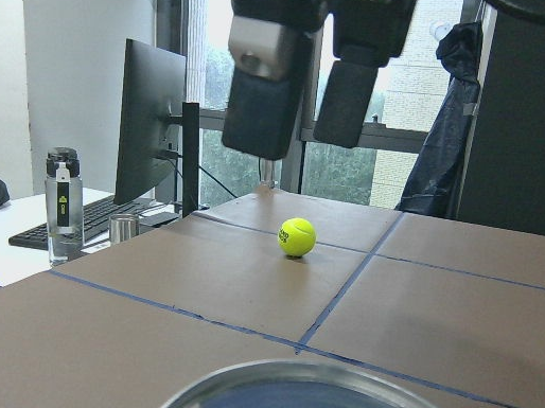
If y coordinates were measured upward from the bottom edge of the photo, which of the tennis ball at (296, 233) or the monitor at (155, 71) would have the smaller y?
[A] the tennis ball
[B] the monitor
Answer: A
To nest the monitor at (155, 71) onto the tennis ball at (296, 233), which horizontal direction must the monitor at (155, 71) move as the camera sees it: left or right?
[A] right
[B] left
Answer: A
Which side of the monitor at (155, 71), right or left in the image, would need padding to protect it from a sideways knock against the tennis ball at (296, 233)?
[A] right
[B] left
Answer: A
